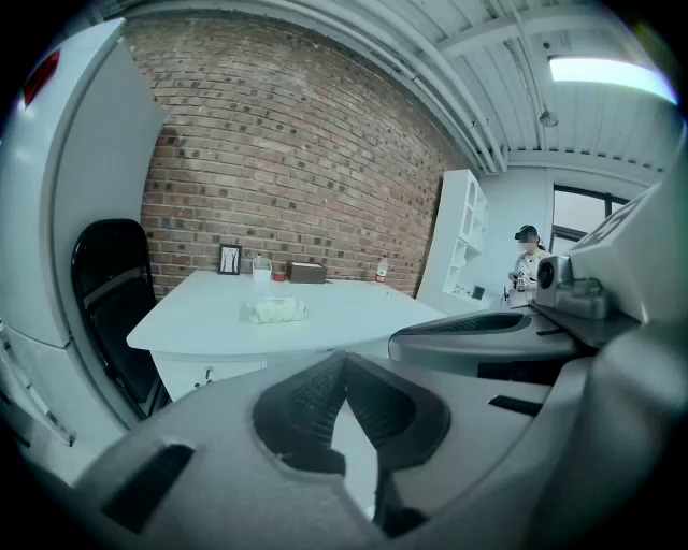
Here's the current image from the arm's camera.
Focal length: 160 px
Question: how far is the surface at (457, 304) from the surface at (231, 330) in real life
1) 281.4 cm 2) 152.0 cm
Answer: 2

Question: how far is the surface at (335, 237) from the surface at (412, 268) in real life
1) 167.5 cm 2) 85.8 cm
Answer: 2

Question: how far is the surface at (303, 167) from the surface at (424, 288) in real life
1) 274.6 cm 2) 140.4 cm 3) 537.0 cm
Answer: 2

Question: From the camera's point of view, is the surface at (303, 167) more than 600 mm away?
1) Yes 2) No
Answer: 1

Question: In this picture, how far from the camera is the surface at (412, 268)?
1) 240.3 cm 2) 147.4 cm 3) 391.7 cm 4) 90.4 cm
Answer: 2

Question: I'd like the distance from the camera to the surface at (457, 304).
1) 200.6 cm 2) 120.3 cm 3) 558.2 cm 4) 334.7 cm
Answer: 2

